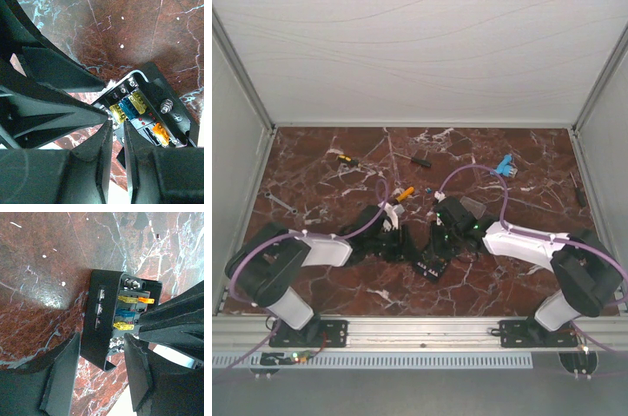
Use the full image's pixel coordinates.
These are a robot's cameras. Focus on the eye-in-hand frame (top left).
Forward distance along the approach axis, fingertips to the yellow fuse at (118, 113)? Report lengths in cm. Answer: approx. 1.1 cm
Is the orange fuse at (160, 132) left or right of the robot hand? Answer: right
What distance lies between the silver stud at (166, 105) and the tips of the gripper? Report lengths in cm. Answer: approx. 4.9 cm
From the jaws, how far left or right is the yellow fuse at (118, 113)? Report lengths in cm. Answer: right by 0.5 cm
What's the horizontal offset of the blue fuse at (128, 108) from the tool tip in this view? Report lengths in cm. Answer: right by 1.4 cm
